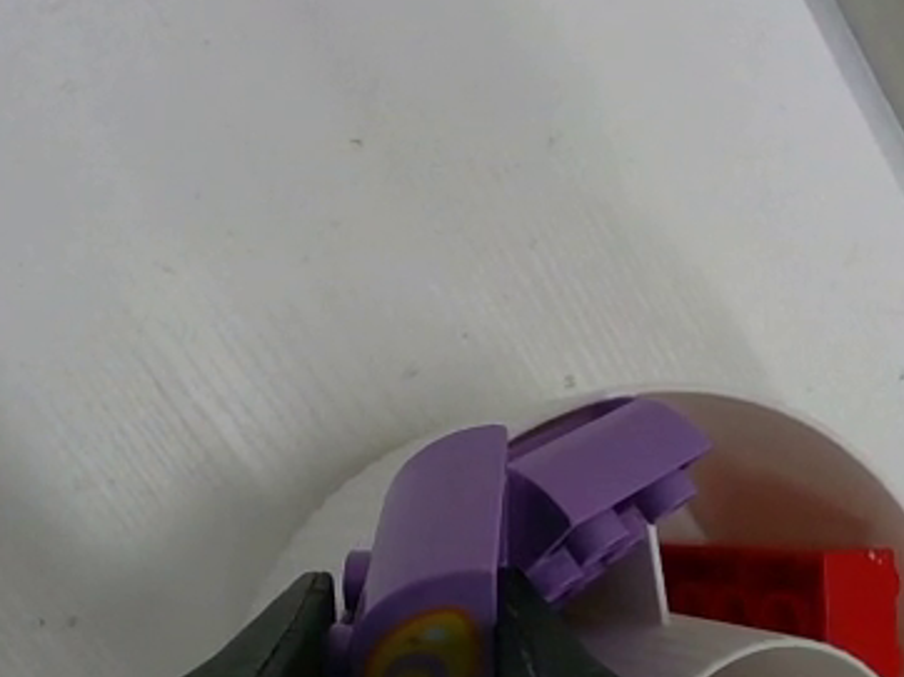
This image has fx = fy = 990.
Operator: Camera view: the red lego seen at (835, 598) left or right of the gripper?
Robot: right
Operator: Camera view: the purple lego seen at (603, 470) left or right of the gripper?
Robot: right
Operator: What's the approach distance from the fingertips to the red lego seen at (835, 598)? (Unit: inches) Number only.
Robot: 0.9
